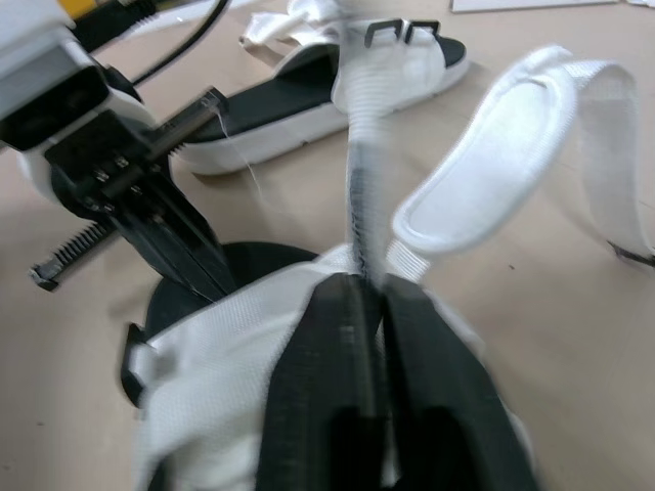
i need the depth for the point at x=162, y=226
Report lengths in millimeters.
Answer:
171 mm
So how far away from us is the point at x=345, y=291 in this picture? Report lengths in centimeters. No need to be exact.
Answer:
8 cm
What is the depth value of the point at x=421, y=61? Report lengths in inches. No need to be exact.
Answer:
12 in
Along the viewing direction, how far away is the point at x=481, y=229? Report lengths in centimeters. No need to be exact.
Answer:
12 cm
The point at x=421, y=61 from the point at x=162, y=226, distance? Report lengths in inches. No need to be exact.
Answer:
9 in
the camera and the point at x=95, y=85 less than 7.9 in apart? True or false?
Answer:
true
